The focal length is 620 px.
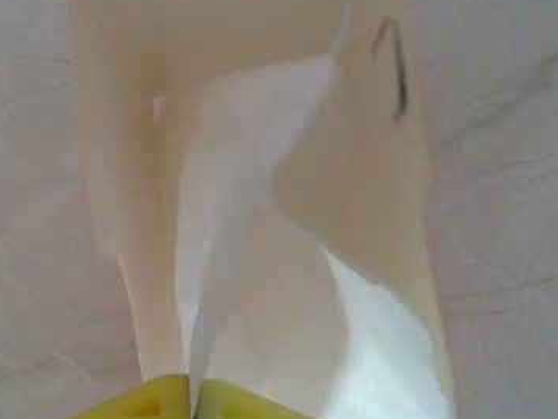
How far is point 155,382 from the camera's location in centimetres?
8.6

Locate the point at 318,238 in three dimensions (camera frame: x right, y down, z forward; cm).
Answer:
(1.2, 0.9, 19.5)

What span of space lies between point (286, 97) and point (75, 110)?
69mm

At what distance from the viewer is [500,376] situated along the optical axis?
0.200 meters

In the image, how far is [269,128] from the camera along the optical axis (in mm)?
197

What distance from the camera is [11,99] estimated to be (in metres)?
0.194

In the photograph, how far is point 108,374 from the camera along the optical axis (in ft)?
0.630

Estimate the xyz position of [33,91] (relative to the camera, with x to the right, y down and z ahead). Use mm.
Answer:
(-82, -40, 195)

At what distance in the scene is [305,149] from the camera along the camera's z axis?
0.196m

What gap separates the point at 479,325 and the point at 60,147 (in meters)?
0.143

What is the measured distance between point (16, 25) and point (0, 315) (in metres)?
0.097

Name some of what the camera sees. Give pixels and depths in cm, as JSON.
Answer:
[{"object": "coffee filter", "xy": [241, 194], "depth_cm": 19.5}]

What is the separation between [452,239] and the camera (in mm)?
201

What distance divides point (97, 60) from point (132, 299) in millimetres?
78

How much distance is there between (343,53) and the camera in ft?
0.655
